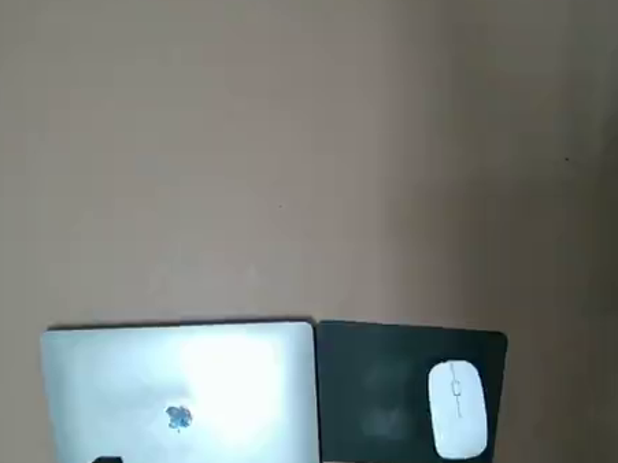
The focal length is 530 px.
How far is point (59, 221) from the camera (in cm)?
57.7
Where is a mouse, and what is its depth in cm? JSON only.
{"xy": [458, 410], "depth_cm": 56.4}
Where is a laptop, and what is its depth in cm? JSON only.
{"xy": [206, 408], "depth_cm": 59.1}
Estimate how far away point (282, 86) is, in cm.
54.7
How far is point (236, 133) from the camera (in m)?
0.56
